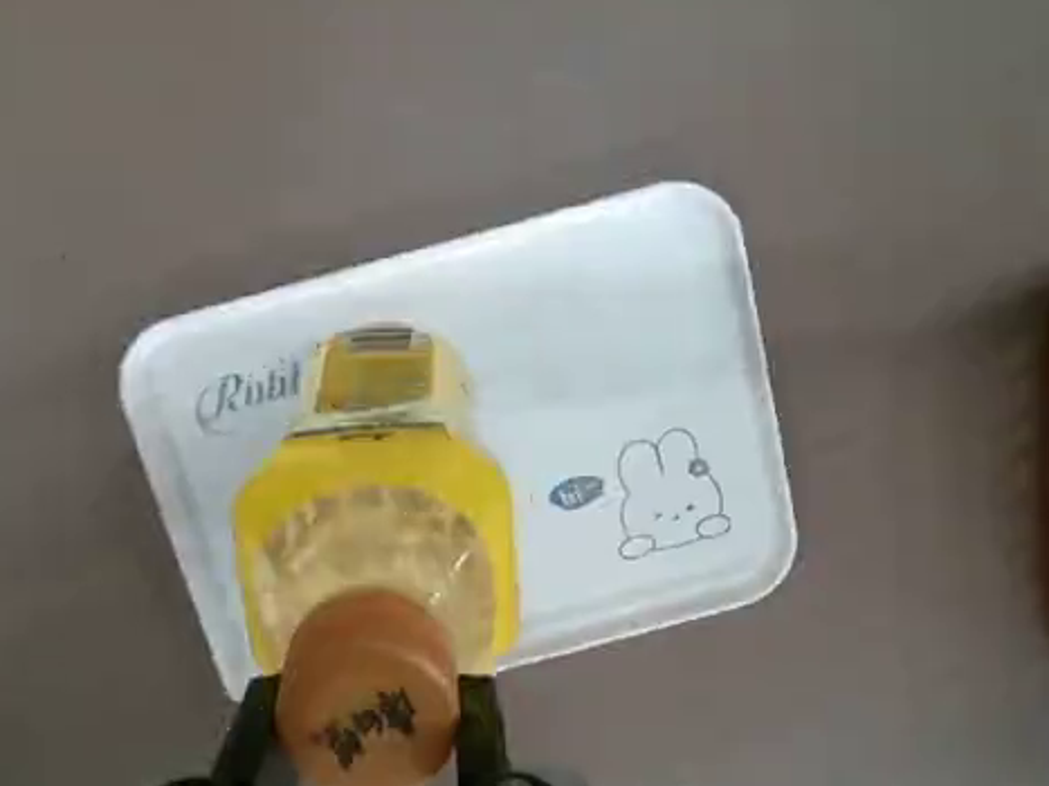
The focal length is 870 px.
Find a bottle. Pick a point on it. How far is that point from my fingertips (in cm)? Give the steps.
Where the fingertips would meet: pixel (379, 712), depth ~ 15.6 cm
Bottle: pixel (376, 517), depth ~ 16.9 cm
Forward = object depth - fingertip depth = 16.9 - 15.6 = 1.3 cm
Right of the fingertips ~ -0.1 cm
Down from the fingertips ~ -3.3 cm
Straight-line distance = sqrt(forward**2 + right**2 + down**2) = sqrt(1.3**2 + (-0.1)**2 + (-3.3)**2) = 3.5 cm
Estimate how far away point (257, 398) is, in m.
0.431
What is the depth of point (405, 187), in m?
0.412
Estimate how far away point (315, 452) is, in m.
0.183
